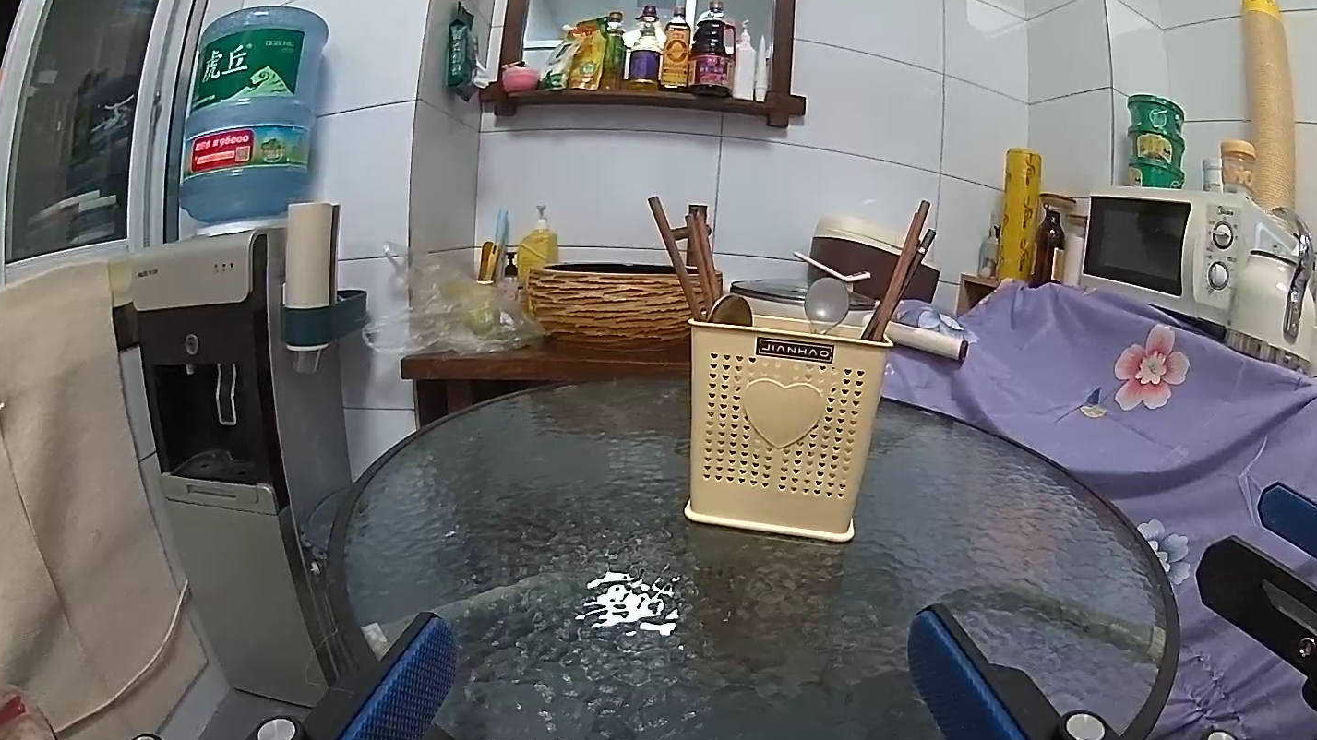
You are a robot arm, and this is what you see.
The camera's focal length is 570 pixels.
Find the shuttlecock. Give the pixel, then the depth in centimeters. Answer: I can't find the shuttlecock in this picture.
Point to a woven basket. Answer: (621, 301)
